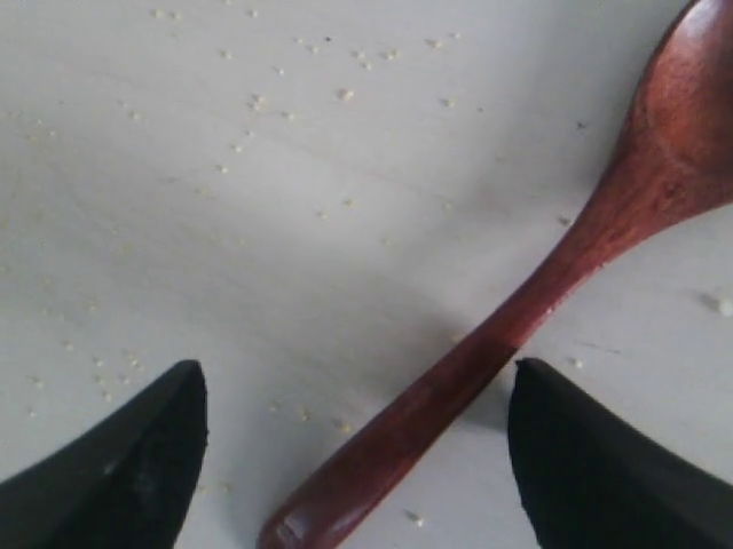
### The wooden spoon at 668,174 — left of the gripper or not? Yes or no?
no

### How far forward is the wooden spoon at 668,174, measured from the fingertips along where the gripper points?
Roughly 0.013 meters ahead of the tips.

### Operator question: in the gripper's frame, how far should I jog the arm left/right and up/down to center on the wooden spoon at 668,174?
It's 0.063 meters right and 0.046 meters up in the gripper's frame.

